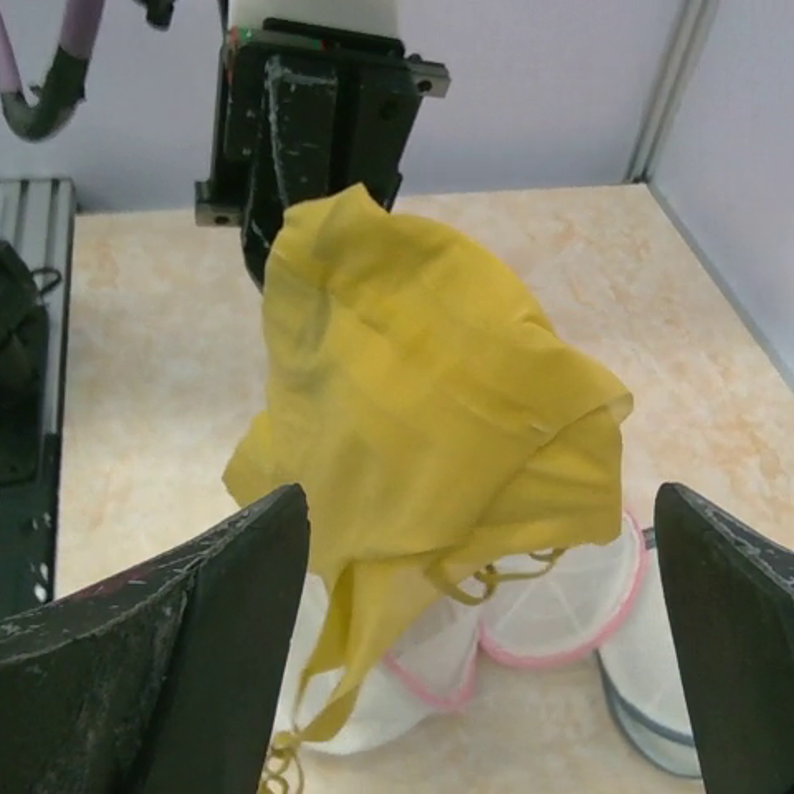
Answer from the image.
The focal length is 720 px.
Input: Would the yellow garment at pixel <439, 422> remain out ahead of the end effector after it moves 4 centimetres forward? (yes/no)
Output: yes
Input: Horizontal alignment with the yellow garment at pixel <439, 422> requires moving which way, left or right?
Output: left
